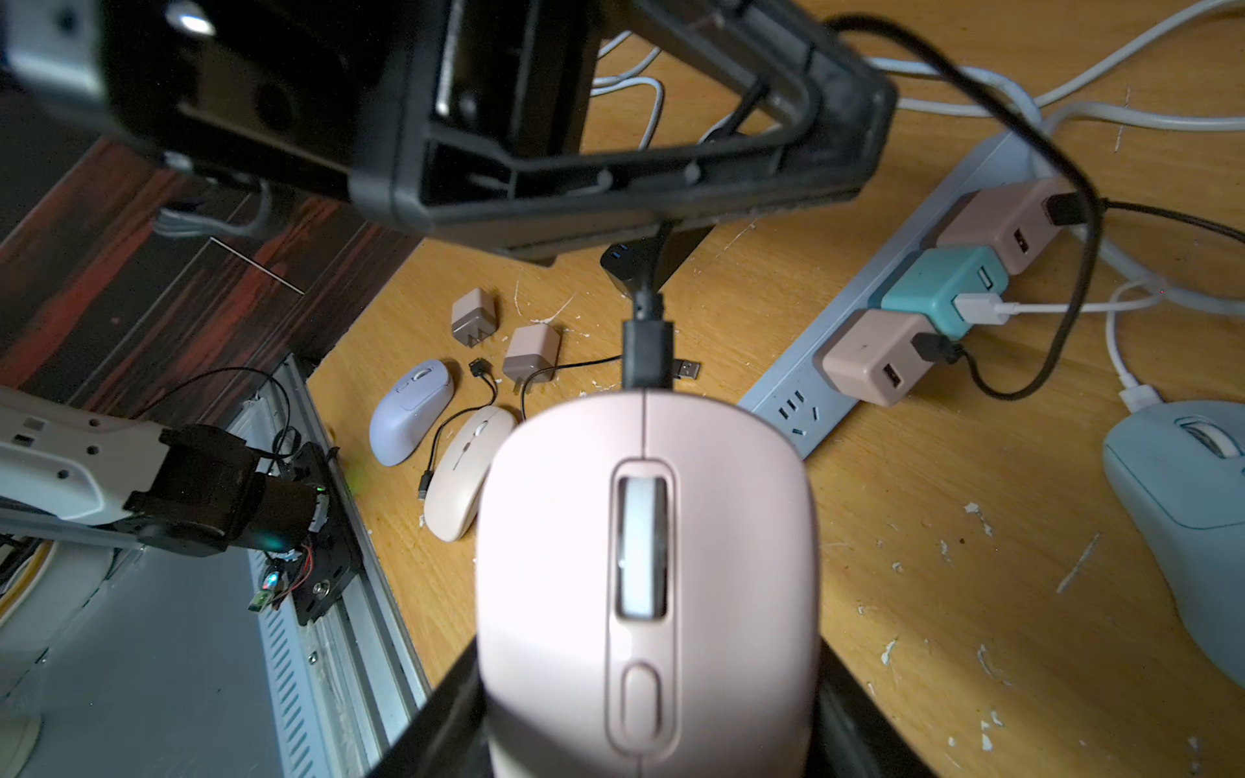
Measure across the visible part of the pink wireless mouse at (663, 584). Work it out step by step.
Real size ~ 5.4 cm
Edges: (476, 584), (818, 584)
Size in the image = 818 - 476 = 342 px
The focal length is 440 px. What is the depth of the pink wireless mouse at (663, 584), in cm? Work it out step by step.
Distance from the camera = focal length * real size / size in the image = 440 * 5.4 / 342 = 6.9 cm
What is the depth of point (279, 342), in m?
0.634
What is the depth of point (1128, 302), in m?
0.215
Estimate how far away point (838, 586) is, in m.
0.233
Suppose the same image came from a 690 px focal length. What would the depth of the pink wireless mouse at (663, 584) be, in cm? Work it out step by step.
Distance from the camera = focal length * real size / size in the image = 690 * 5.4 / 342 = 10.9 cm
